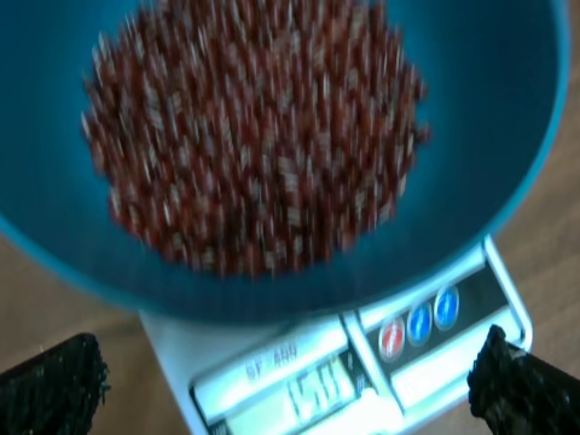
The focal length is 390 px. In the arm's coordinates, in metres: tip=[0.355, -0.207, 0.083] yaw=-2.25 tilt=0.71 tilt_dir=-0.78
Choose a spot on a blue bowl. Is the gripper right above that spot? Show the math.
Blue bowl: at (0, 48)
Spot straight below the gripper: (279, 341)
Gap right in the picture ~ -0.087 m
Gap up in the picture ~ 0.084 m
Picture right, in the arm's axes = (cos(yaw), sin(yaw)) = (cos(-2.25), sin(-2.25)) = (-0.628, -0.778)
Picture up, in the arm's axes = (-sin(yaw), cos(yaw)) = (0.778, -0.628)
Move = gap right * picture right + gap up * picture up = -0.087 * (-0.628, -0.778) + 0.084 * (0.778, -0.628) = (0.120, 0.015) m
Target = tip + move = (0.355, -0.207) + (0.120, 0.015) = (0.475, -0.192) m
Distance to move = sqrt(0.120**2 + 0.015**2) = 0.121 m
Lined up (within 0.02 m)? 0.121 >= 0.02, so no
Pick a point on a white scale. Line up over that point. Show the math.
White scale: at (360, 372)
Spot straight below the gripper: (279, 341)
Gap right in the picture ~ 0.035 m
Gap up in the picture ~ -0.013 m
Picture right, in the arm's axes = (cos(yaw), sin(yaw)) = (cos(-2.25), sin(-2.25)) = (-0.628, -0.778)
Picture up, in the arm's axes = (-sin(yaw), cos(yaw)) = (0.778, -0.628)
Move = gap right * picture right + gap up * picture up = 0.035 * (-0.628, -0.778) + (-0.013) * (0.778, -0.628) = (-0.032, -0.019) m
Target = tip + move = (0.355, -0.207) + (-0.032, -0.019) = (0.323, -0.226) m
Distance to move = sqrt((-0.032)**2 + (-0.019)**2) = 0.037 m
Already lined up (within 0.02 m)? 0.037 >= 0.02, so no
